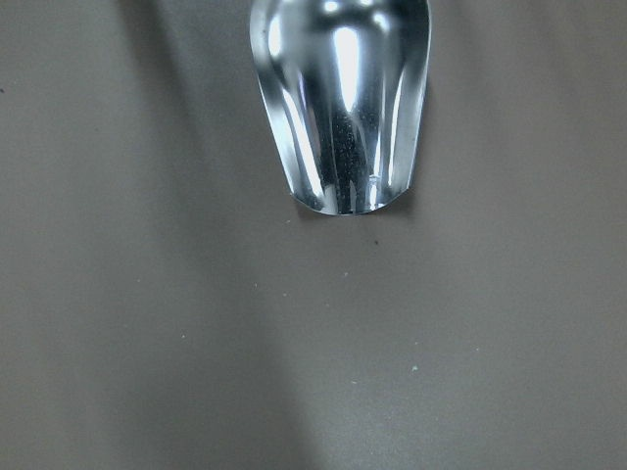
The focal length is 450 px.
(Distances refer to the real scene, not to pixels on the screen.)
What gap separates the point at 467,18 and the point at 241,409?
0.279 m

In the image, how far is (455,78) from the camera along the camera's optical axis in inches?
10.99

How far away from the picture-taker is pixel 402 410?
0.277 metres

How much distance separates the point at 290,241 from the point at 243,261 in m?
0.032

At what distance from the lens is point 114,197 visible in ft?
0.924

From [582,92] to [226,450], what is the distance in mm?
311

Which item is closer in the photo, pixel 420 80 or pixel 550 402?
pixel 420 80

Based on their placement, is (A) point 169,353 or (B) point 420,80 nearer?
(B) point 420,80

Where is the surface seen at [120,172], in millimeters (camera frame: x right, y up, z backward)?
(-121, 38, -282)

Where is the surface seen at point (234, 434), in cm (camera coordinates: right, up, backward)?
(-4.9, -12.3, -27.8)

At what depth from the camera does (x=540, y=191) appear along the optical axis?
27.8cm

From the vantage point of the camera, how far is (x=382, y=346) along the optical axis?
0.910ft

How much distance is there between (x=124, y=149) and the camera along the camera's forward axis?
28.2cm

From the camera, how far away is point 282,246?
28.0cm

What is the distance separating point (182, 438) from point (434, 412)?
0.155 m

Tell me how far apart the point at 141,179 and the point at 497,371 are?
0.249m

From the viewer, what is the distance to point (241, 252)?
0.919 ft

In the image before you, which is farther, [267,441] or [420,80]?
[267,441]

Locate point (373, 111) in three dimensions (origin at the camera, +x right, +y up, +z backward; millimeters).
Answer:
(33, 69, -255)

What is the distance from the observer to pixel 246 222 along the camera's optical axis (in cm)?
28.0

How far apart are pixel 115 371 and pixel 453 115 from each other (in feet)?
0.859
